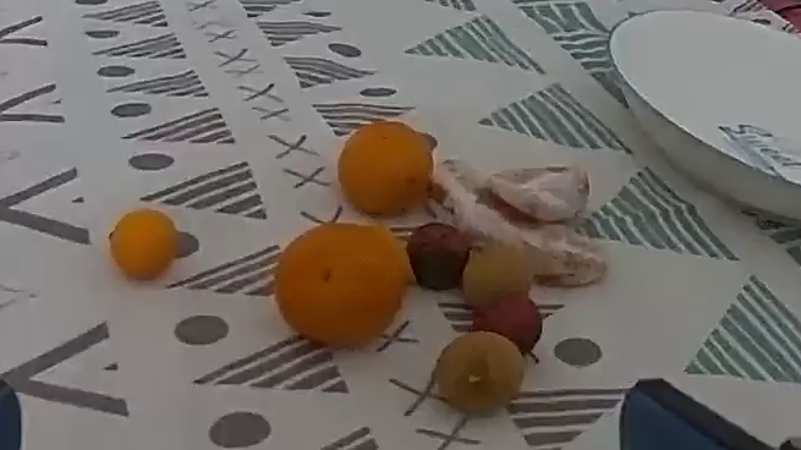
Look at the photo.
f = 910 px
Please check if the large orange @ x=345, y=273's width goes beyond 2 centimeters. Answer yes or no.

yes

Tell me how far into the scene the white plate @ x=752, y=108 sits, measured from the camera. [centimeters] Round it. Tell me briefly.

The white plate @ x=752, y=108 is at a depth of 48 centimeters.

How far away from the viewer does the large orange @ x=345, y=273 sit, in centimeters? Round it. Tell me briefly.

Looking through the camera, the large orange @ x=345, y=273 is about 29 centimeters away.

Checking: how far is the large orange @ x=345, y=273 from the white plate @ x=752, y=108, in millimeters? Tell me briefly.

The 3D distance between the large orange @ x=345, y=273 and the white plate @ x=752, y=108 comes to 316 millimeters.

